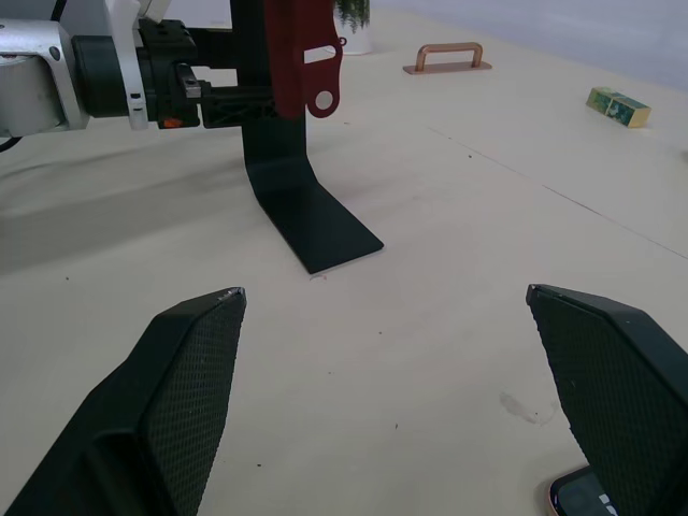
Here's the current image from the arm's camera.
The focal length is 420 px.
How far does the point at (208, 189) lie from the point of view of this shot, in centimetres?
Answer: 32.3 centimetres or so.
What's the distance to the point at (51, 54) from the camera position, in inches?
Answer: Roughly 8.7 inches.
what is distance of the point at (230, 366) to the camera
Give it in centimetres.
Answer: About 9.2 centimetres.
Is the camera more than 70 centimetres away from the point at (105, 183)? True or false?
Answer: False
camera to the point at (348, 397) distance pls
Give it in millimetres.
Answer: Depth: 192 millimetres.
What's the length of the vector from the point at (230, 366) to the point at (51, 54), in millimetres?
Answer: approx 227 millimetres
